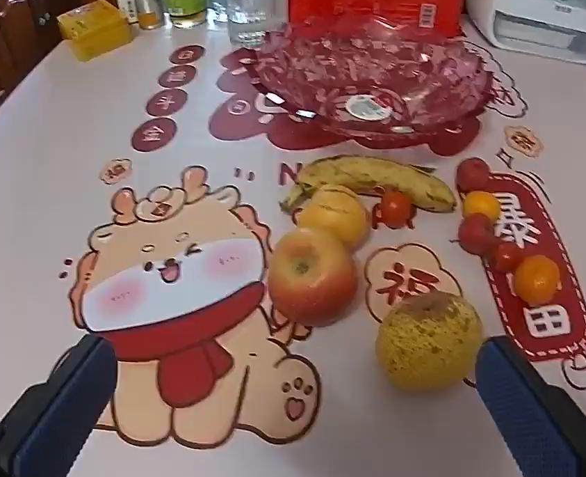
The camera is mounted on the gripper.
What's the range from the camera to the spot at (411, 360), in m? 0.248m
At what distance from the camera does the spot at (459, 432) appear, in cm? 25.9cm
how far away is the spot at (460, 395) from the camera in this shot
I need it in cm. 27.6cm
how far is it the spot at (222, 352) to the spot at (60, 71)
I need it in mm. 578mm
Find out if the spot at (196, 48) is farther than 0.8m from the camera No
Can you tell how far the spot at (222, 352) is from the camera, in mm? 304mm
